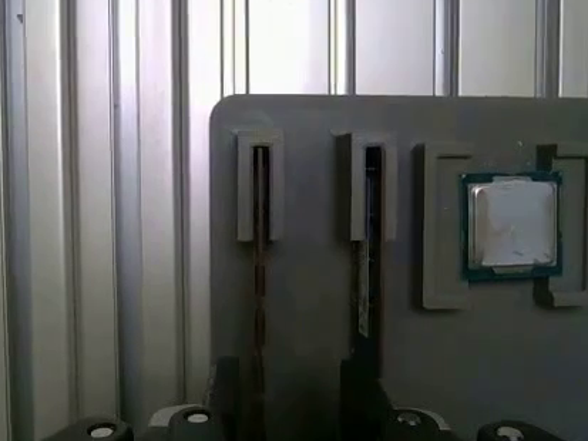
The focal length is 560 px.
### In this picture, how far from the camera is the square silver processor chip at pixel (510, 225)? Tell me briefly.
Roughly 0.199 m.

### Are the camera and the grey holder at pixel (316, 133) more than 0.31 m apart? (Y/N)
N.

### Give me the range from the camera to pixel (563, 231). Answer in a sentence.
It's 0.203 m away.

### Tell me how far into the scene pixel (34, 160) sits, measured from the camera. Answer in a sentence.
Its depth is about 0.194 m.

### How far does the grey holder at pixel (316, 133) sit from the square silver processor chip at pixel (510, 225)? Tell me briefly.
Looks like 0.074 m.

